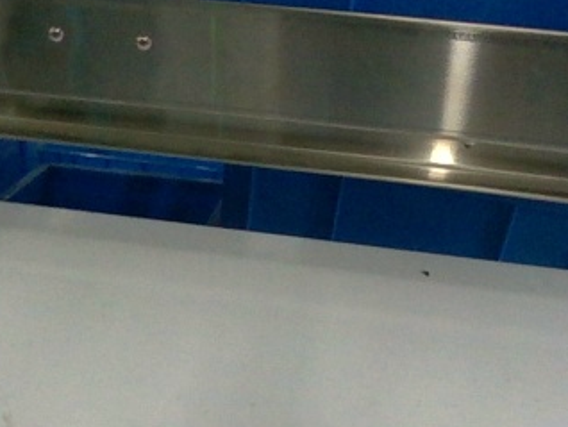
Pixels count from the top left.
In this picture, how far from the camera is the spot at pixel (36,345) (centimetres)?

44.1 cm or so.

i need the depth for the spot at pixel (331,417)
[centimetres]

Estimated at 40.3 cm.

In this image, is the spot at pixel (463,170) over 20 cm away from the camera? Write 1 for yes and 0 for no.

1

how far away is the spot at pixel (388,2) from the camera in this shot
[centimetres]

About 43.9 cm from the camera.

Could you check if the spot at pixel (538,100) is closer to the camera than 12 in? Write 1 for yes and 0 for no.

0

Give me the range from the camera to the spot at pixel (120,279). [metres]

0.497 m.

